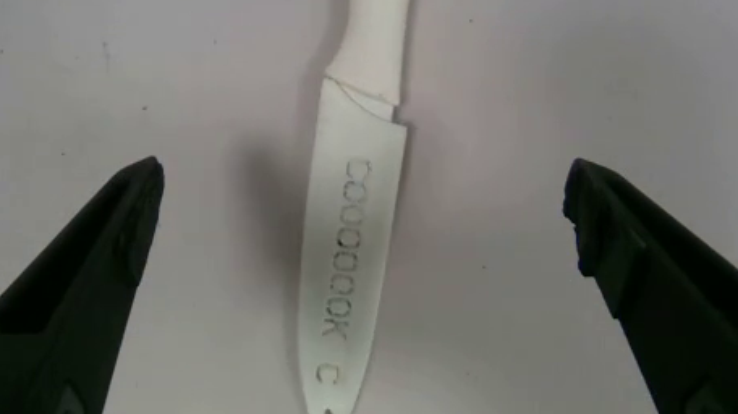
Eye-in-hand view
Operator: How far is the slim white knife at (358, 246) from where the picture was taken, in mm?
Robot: 153 mm
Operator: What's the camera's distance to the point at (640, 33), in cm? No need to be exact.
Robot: 16 cm
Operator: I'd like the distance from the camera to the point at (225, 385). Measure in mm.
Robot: 162 mm
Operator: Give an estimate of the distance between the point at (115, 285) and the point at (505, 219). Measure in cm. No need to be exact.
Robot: 11 cm
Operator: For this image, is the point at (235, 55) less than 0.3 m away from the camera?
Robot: yes
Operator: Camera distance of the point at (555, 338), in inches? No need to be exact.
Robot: 7 in
